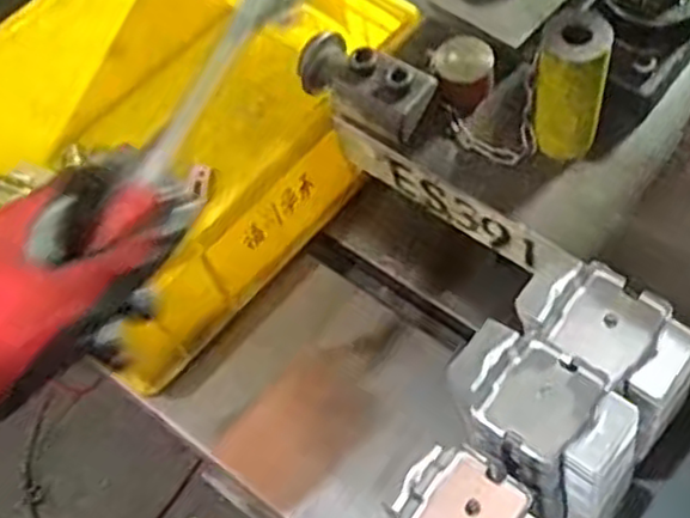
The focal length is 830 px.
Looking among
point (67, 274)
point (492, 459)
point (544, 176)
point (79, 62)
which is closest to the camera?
point (67, 274)

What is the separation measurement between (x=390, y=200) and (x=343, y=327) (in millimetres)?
116

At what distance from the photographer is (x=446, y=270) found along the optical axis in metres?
0.659

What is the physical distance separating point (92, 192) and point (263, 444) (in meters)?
0.288

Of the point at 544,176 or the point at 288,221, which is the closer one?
the point at 544,176

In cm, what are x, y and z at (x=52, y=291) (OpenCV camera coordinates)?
(-11.5, 1.3, 34.4)

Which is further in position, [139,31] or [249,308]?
[139,31]

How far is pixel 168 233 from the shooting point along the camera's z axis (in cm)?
36.5

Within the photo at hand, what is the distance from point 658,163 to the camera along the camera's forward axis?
0.518m

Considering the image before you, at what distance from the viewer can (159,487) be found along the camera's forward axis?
1.552 m

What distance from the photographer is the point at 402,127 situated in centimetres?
53.5

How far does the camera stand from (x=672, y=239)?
492 mm

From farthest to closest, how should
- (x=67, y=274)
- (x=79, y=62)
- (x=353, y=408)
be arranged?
1. (x=79, y=62)
2. (x=353, y=408)
3. (x=67, y=274)

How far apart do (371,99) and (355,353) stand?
0.650 feet

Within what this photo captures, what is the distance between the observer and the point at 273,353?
63.7cm

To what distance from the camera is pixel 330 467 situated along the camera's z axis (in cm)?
60.7

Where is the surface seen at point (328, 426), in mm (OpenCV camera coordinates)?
(-11, 123, 616)

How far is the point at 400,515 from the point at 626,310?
0.158m

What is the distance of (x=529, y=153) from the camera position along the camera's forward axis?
0.538 m

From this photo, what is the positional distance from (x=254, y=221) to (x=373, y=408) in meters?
0.164

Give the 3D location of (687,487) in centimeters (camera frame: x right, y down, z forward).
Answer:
(22.9, 15.3, 53.6)

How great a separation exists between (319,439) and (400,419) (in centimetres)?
6.1

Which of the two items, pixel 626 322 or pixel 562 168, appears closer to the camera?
pixel 626 322
